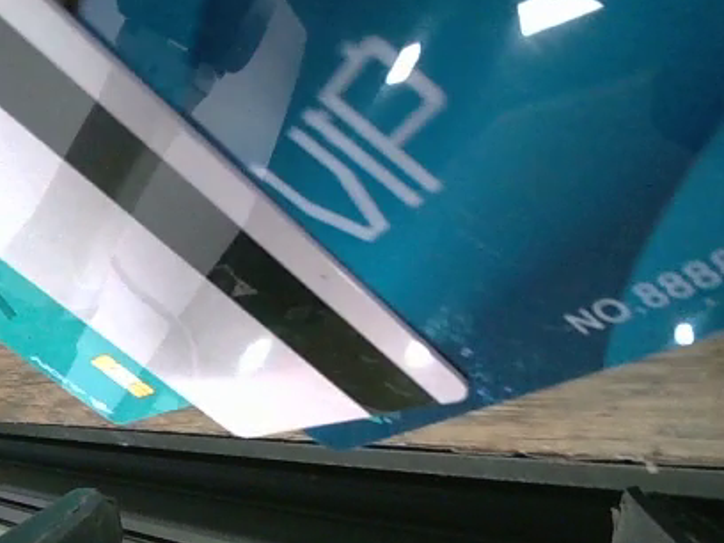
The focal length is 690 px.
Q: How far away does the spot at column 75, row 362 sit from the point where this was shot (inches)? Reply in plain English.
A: Somewhere near 4.9 in.
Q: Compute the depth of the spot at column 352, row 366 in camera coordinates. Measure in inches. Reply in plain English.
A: Looks like 3.2 in.
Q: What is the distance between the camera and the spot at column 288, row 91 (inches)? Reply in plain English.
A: 2.2 in, roughly.
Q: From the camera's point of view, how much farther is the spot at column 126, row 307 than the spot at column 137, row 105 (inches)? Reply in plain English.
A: 1.3 in behind.
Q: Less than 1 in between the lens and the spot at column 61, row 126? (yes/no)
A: No
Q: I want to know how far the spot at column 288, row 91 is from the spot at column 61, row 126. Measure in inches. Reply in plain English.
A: About 1.2 in apart.
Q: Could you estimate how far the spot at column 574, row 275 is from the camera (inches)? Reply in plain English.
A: I'd estimate 2.2 in.
